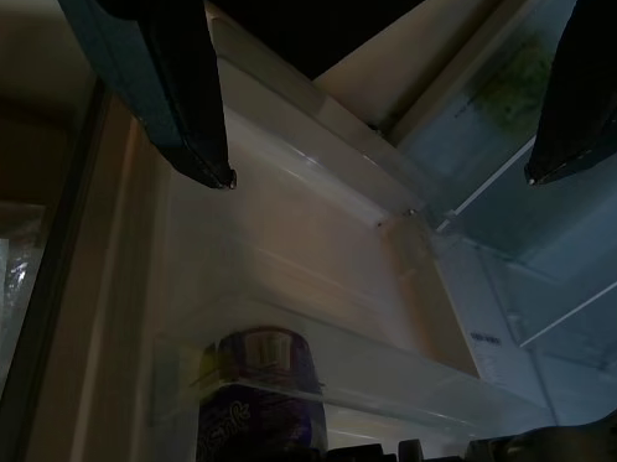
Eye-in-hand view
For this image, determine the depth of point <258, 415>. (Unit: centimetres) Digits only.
24.8
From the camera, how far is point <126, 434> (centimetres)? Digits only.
25.5
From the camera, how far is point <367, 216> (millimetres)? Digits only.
706
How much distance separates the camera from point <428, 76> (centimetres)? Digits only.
89.9
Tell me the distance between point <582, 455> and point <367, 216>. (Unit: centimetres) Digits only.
50.3
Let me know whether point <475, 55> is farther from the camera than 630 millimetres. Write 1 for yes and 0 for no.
1
